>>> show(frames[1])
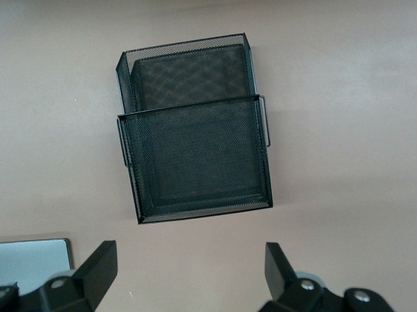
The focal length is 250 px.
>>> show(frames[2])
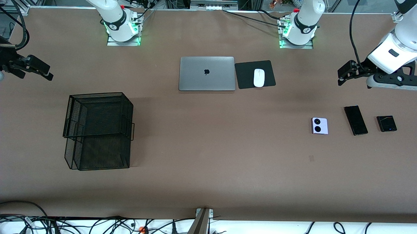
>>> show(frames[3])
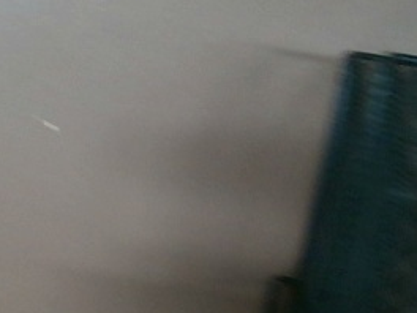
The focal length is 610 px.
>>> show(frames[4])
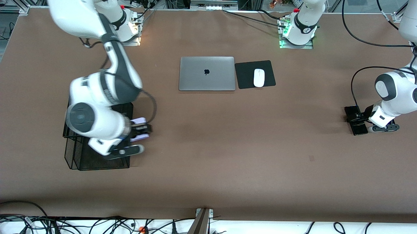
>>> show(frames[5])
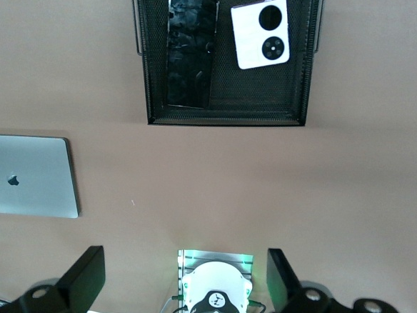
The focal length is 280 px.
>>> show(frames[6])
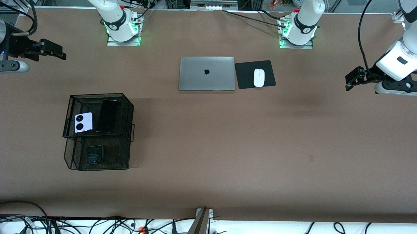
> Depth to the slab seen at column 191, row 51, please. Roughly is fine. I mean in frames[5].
About 41 cm
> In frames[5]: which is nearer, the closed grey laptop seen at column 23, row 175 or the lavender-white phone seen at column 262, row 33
The lavender-white phone
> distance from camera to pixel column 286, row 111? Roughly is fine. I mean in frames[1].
About 58 cm
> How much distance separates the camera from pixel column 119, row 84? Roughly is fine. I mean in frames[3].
About 35 cm
